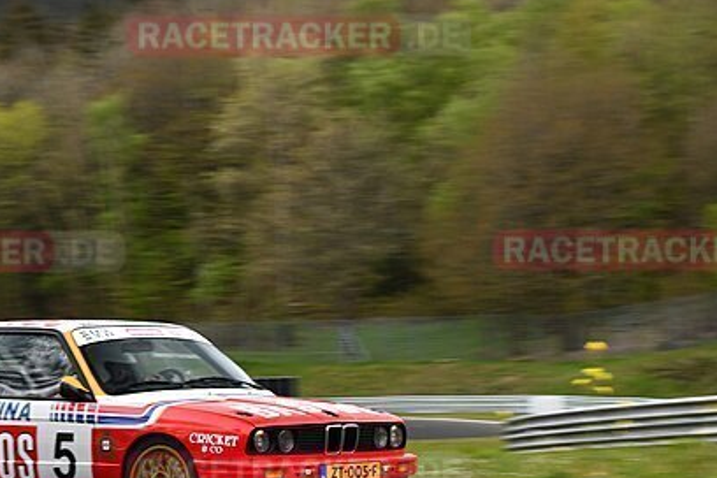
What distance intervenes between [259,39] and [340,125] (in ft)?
29.5

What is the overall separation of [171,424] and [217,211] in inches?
2538

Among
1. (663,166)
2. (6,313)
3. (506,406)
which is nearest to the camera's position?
(506,406)

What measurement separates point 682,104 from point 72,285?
88.8 feet

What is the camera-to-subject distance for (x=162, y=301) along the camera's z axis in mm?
78920

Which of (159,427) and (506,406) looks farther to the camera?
(506,406)

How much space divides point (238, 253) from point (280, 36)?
9.41 m

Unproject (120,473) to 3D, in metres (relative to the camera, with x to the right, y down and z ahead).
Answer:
(-1.73, 1.70, 13.24)

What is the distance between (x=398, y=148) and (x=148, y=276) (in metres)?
13.4

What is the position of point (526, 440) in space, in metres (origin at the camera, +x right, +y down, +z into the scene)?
(2.17, 2.61, 23.79)

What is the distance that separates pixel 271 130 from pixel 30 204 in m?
10.8

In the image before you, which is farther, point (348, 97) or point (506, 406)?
point (348, 97)

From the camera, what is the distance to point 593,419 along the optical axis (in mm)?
21713

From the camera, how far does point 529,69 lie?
6178 cm

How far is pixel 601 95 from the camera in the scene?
58.7 meters

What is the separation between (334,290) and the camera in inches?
2662

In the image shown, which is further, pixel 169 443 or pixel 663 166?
pixel 663 166

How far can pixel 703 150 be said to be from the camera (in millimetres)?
60836

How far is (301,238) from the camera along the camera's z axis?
68.1 meters

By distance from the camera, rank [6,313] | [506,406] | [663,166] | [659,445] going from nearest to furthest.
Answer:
[659,445], [506,406], [663,166], [6,313]

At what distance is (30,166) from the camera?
75559 millimetres

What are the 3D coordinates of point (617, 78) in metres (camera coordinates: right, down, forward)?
(8.55, -5.30, 61.07)

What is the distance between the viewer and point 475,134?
2620 inches
